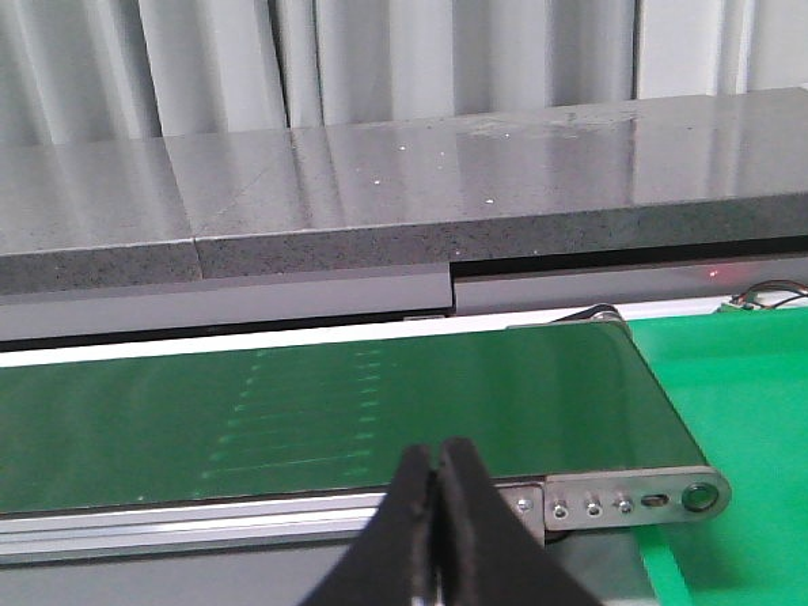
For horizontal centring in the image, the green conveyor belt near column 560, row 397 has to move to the left.
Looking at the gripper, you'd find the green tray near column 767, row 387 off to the right in this shot.
